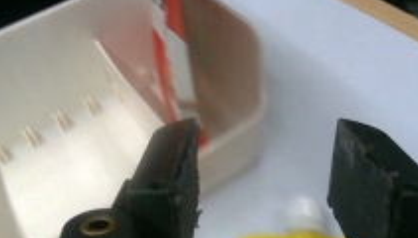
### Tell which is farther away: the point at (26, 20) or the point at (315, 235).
The point at (26, 20) is further.

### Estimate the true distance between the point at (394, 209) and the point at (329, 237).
I'd say 16.7 cm.

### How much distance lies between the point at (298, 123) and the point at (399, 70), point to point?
Straight line: 9.5 cm.

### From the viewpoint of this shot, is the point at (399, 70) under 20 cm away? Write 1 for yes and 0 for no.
0

